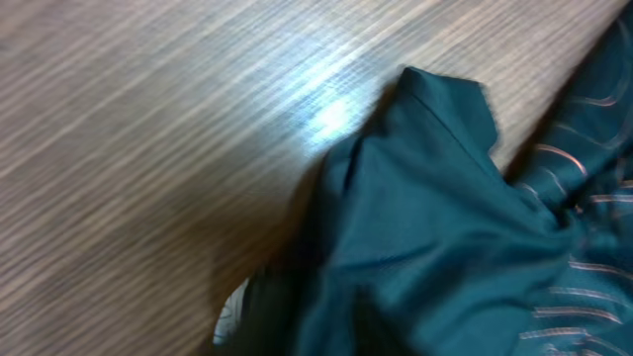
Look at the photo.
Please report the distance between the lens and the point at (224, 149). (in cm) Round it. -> 13
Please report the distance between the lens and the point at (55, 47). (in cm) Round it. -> 13
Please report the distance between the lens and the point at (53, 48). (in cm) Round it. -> 13
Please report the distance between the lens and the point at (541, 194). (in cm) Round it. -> 13
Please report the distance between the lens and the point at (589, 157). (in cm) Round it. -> 14
